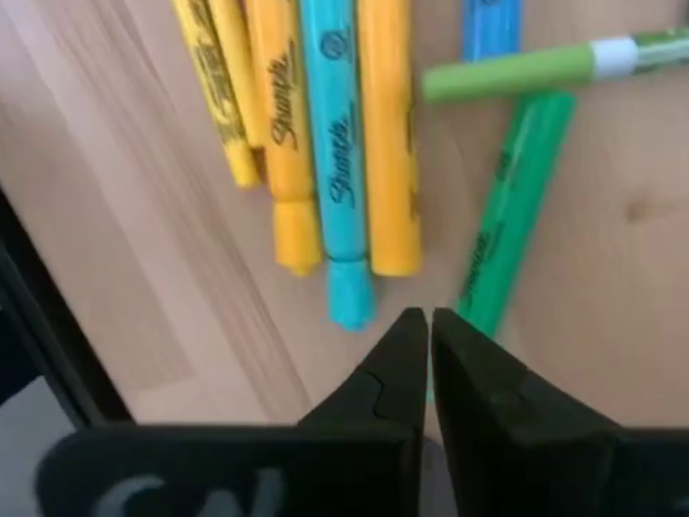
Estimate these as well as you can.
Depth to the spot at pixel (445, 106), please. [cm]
16.0 cm

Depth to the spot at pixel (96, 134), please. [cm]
20.0 cm

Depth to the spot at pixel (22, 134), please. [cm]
21.0 cm

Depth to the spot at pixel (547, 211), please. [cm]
16.1 cm

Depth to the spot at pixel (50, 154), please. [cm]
20.9 cm

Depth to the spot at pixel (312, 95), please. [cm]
15.6 cm

